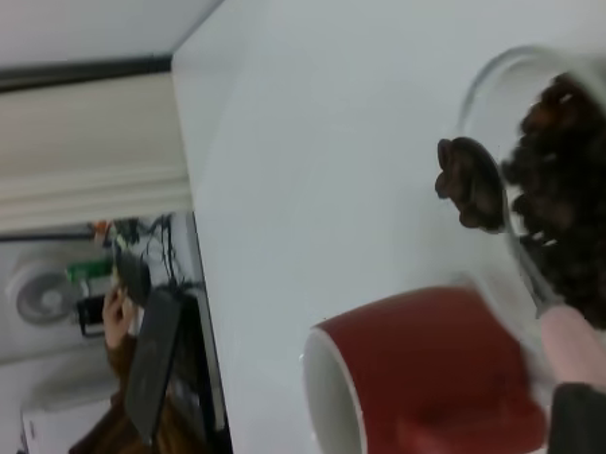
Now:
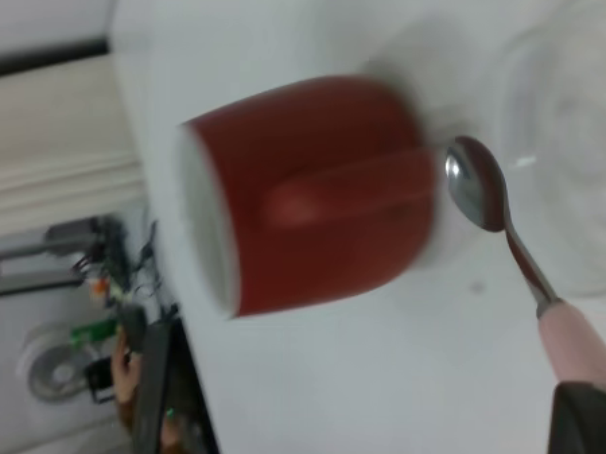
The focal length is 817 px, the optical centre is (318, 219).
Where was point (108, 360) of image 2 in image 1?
[100, 300]
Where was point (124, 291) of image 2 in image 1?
[128, 244]
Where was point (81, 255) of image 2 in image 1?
hidden
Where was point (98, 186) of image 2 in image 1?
[148, 193]
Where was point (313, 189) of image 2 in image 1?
[447, 439]
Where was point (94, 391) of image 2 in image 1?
[83, 326]
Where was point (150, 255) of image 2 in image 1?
[163, 225]
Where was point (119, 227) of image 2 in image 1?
hidden
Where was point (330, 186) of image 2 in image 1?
[462, 440]
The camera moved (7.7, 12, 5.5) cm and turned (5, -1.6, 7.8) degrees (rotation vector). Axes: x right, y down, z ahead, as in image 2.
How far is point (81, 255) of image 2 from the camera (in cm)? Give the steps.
In image 1: hidden, so can't triangulate
Depth ≈ 211.8 cm
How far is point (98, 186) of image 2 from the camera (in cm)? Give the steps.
In image 1: (148, 193)
Lens distortion: small
With the camera's turn undone = (148, 193) rotated by (-5, 1.6, -7.8) degrees = (174, 286)
Parallax in y = 286 − 186 = 100 px
Pixels from centre = 286 − 219 = 67 px
Depth = (focal length × move down − pixels from centre × move ahead) / parallax = (817 × 12 − 67 × 5.5) / 100 = (9804 − 368.5) / 100 = 9435.5 / 100 = 94.4 cm
